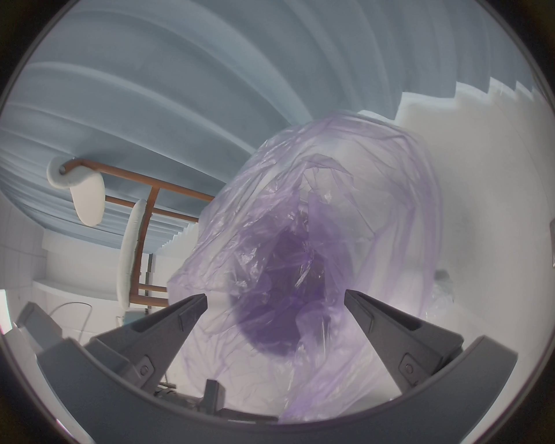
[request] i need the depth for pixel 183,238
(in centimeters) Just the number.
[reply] 105.8
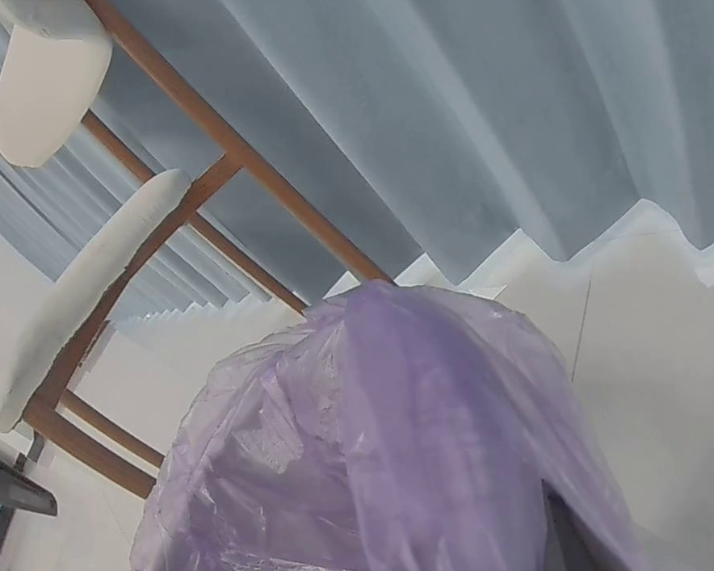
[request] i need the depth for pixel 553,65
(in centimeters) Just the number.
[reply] 36.0
